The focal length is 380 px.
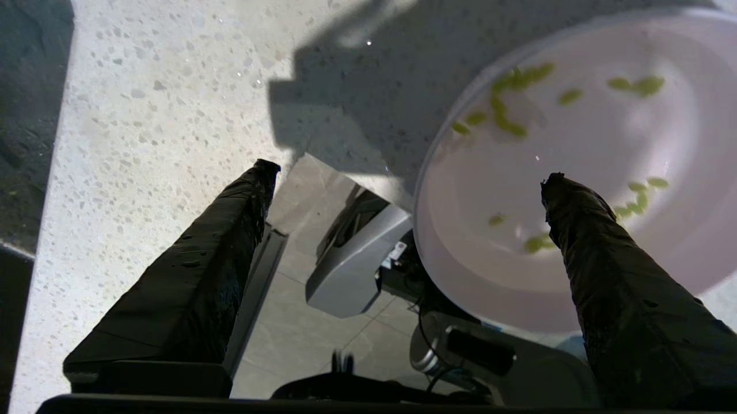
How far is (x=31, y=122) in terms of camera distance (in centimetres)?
41.7

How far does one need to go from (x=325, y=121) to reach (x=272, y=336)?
1510 millimetres

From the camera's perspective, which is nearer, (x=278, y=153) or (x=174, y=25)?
(x=174, y=25)

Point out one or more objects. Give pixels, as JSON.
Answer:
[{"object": "bowl", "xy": [576, 172]}]

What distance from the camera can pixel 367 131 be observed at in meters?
0.17

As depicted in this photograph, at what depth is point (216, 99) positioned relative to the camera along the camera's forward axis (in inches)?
6.34

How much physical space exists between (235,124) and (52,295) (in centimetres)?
18.4

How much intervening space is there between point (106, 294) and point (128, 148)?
110 mm

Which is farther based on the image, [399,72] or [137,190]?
[137,190]

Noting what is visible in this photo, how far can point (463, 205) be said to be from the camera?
176mm

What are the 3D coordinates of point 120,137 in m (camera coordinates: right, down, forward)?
(-0.114, -0.035, 0.173)

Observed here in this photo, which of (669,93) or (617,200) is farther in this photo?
(617,200)

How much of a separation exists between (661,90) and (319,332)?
1.49 m

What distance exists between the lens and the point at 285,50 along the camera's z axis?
14.8 cm

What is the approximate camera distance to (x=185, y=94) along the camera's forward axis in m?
0.16

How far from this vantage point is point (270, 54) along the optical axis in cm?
14.9

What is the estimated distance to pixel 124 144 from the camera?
0.573ft

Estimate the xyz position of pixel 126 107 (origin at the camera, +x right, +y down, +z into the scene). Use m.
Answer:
(-0.106, -0.046, 0.165)
